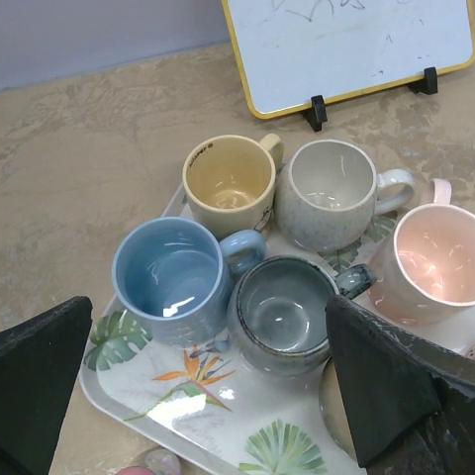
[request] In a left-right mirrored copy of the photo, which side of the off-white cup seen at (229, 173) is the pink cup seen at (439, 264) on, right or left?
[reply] Left.
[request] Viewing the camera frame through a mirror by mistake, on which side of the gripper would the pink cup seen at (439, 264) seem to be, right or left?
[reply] Left.
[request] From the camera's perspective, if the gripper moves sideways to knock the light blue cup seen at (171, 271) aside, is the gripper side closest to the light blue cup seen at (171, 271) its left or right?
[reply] Left.
